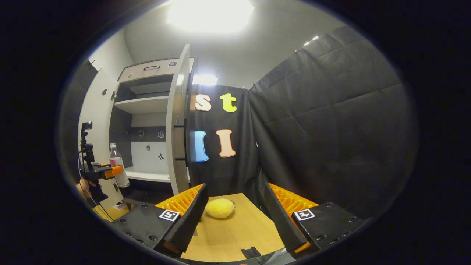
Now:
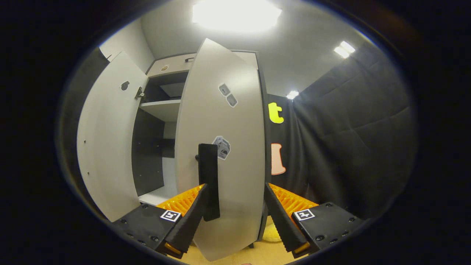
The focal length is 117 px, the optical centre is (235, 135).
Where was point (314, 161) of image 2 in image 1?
[262, 145]
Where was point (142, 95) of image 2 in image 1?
[115, 96]
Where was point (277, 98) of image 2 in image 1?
[233, 90]
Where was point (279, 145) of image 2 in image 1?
[229, 131]
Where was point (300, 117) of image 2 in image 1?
[252, 106]
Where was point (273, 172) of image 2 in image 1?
[222, 154]
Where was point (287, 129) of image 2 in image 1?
[240, 117]
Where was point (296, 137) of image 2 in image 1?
[247, 124]
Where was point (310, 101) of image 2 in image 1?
[261, 91]
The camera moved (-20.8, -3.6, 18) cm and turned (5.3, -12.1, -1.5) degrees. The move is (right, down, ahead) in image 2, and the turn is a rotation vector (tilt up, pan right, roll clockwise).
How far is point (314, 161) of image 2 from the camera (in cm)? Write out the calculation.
Match in image 1: (262, 145)
Lens distortion: too large to triangulate
Depth ≈ 84.6 cm
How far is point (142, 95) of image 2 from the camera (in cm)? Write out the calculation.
Match in image 1: (115, 96)
Lens distortion: too large to triangulate
Depth ≈ 36.1 cm
